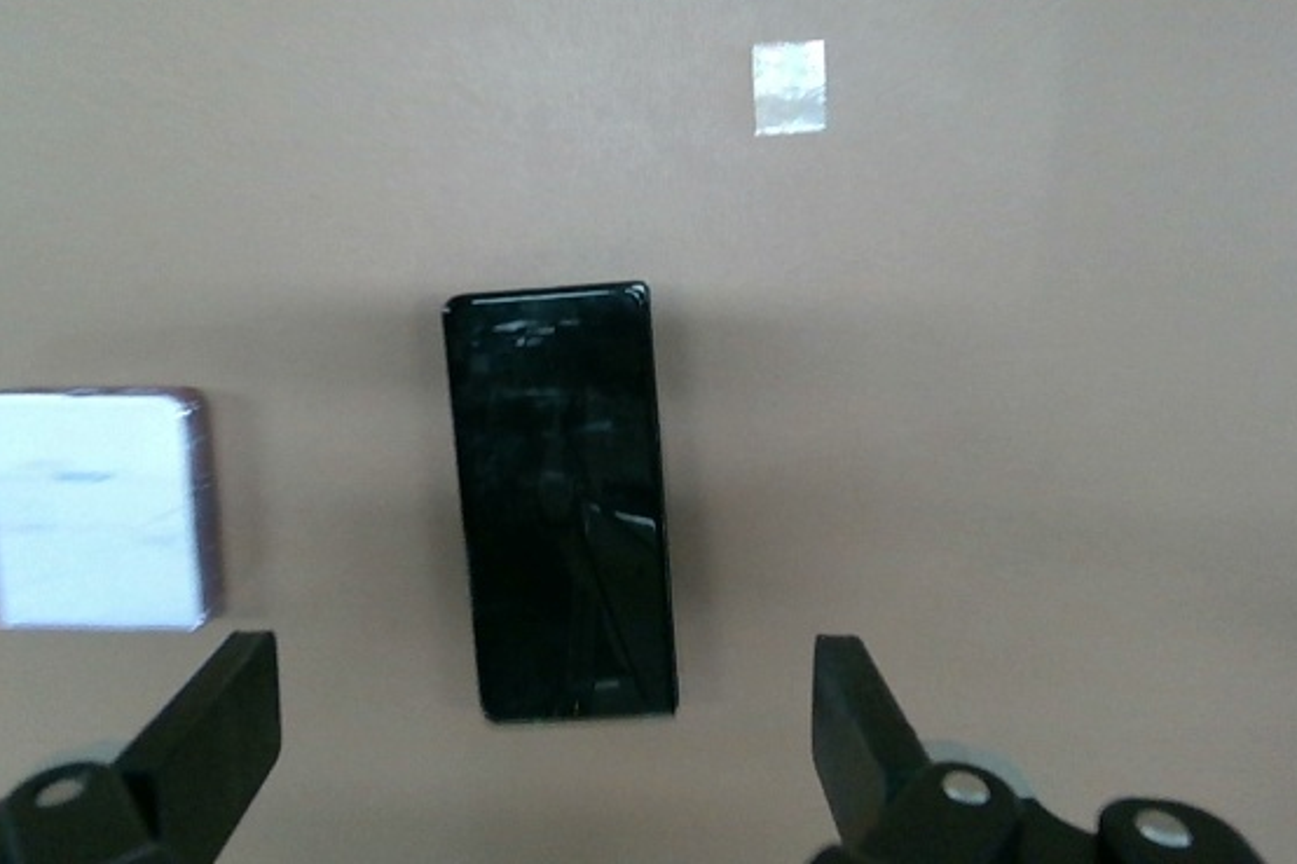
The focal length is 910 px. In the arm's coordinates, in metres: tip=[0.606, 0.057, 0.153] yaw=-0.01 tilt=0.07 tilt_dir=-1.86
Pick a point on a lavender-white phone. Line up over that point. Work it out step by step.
Lavender-white phone: at (92, 509)
Going straight down, the gripper lands at: (581, 431)
Gap right in the image ≈ -0.174 m
Gap up in the image ≈ -0.027 m
Image right, in the arm's axes = (cos(yaw), sin(yaw)) = (cos(-0.01), sin(-0.01)) = (1.000, -0.010)
Image up, in the arm's axes = (-sin(yaw), cos(yaw)) = (0.010, 1.000)
Move = gap right × image right + gap up × image up = -0.174 × (1.000, -0.010) + (-0.027) × (0.010, 1.000) = (-0.174, -0.025) m
Goal = tip + move = (0.606, 0.057) + (-0.174, -0.025) = (0.432, 0.032) m
Length of the move = √((-0.174)² + (-0.025)²) = 0.176 m
Already lined up (within 0.02 m)? 0.176 ≥ 0.02, so no
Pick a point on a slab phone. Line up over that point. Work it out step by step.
Slab phone: at (558, 504)
Going straight down, the gripper lands at: (581, 431)
Gap right in the image ≈ -0.009 m
Gap up in the image ≈ -0.025 m
Image right, in the arm's axes = (cos(yaw), sin(yaw)) = (cos(-0.01), sin(-0.01)) = (1.000, -0.010)
Image up, in the arm's axes = (-sin(yaw), cos(yaw)) = (0.010, 1.000)
Move = gap right × image right + gap up × image up = -0.009 × (1.000, -0.010) + (-0.025) × (0.010, 1.000) = (-0.009, -0.025) m
Goal = tip + move = (0.606, 0.057) + (-0.009, -0.025) = (0.597, 0.032) m
Length of the move = √((-0.009)² + (-0.025)²) = 0.027 m
Already lined up (within 0.02 m)? 0.027 ≥ 0.02, so no
